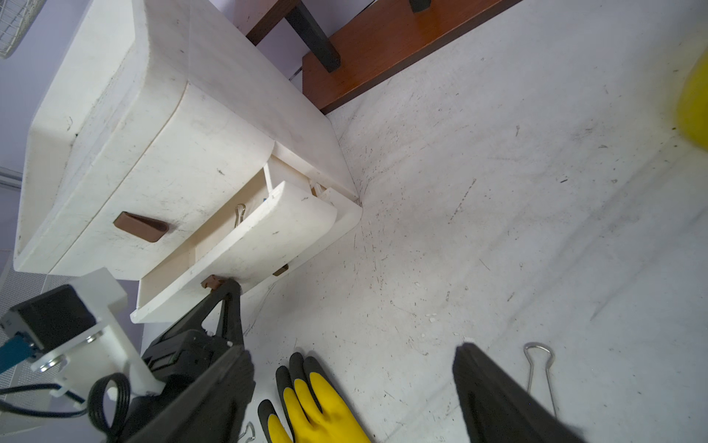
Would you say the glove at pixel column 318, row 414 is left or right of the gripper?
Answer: left
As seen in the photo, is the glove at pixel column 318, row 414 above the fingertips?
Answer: no
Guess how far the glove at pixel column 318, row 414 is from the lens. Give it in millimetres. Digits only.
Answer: 275
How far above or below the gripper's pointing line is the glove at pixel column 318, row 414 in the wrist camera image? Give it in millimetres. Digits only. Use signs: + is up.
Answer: -219
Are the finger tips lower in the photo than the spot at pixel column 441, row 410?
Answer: no
